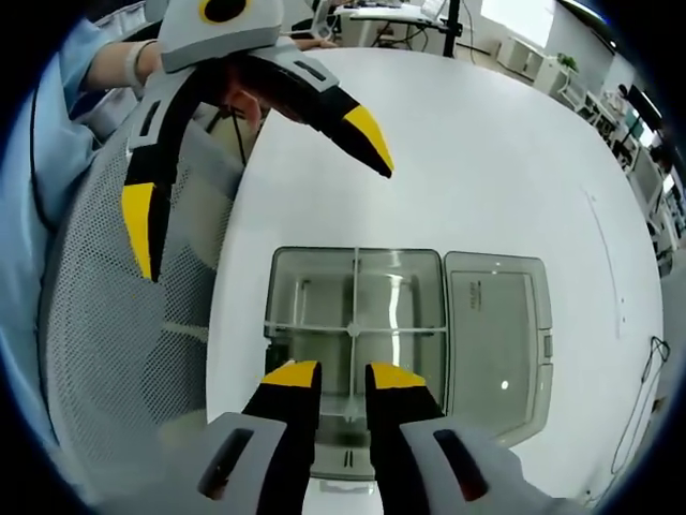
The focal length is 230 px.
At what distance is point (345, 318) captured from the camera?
17.8 cm

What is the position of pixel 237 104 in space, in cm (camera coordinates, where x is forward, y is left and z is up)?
(13.6, 8.6, 12.8)

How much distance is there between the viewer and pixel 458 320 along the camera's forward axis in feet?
0.473

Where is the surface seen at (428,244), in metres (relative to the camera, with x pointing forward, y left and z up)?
(0.197, -0.077, 0.017)

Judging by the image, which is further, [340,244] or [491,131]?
[491,131]

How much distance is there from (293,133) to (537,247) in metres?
0.334

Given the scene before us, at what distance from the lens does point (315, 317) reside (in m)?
0.180

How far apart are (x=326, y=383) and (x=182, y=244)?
19.4 centimetres

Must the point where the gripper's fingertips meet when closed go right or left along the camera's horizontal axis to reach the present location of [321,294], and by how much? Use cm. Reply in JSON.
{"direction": "left", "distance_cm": 2.3}

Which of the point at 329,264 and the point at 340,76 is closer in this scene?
the point at 329,264

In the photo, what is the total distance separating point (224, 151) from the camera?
22.3 centimetres

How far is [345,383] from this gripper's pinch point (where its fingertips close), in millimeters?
47

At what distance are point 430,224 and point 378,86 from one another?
286 millimetres

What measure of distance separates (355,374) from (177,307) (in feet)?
0.617

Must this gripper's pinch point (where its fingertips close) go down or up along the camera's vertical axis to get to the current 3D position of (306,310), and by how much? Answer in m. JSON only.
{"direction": "up", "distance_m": 0.023}

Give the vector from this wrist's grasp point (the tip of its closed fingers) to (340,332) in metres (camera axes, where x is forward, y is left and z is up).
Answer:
(0.048, 0.007, 0.007)

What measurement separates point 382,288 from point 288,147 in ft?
0.671

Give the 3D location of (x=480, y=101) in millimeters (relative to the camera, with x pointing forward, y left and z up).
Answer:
(290, -260, 307)

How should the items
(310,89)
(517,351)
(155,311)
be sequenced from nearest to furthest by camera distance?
1. (310,89)
2. (517,351)
3. (155,311)

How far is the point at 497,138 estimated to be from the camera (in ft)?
0.818

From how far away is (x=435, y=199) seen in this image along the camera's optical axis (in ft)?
0.700

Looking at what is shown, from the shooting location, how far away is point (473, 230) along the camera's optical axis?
0.653 feet

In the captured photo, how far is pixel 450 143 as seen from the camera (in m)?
0.243

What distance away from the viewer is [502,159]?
0.233m

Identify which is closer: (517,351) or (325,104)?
(325,104)

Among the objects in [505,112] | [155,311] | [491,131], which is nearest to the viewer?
[155,311]

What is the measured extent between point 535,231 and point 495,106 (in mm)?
289
